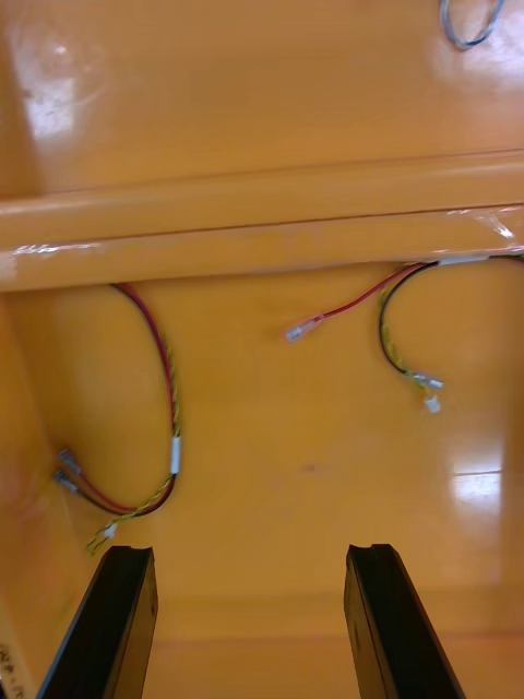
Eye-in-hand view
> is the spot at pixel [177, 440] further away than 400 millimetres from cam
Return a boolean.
False
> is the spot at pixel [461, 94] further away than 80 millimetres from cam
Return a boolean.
True
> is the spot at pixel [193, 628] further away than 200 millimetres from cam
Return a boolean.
True
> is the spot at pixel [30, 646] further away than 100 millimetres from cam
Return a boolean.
True
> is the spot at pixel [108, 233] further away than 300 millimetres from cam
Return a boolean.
False
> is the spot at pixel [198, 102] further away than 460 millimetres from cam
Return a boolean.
False
